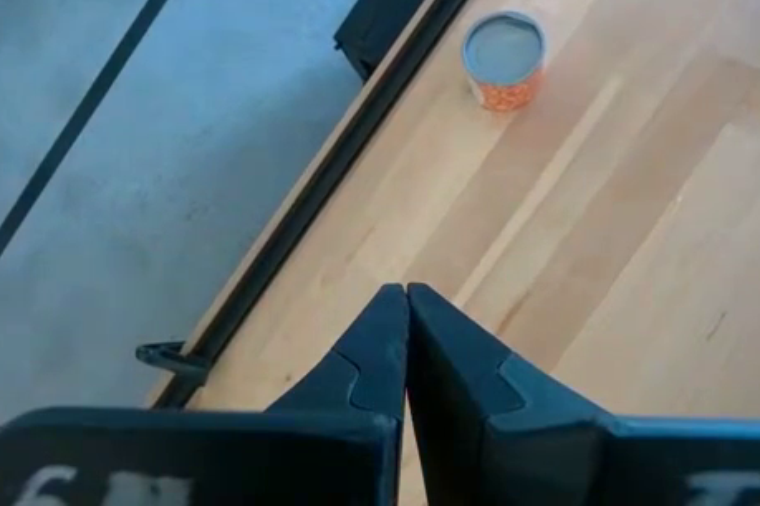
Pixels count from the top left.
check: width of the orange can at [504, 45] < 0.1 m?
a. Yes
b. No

a.

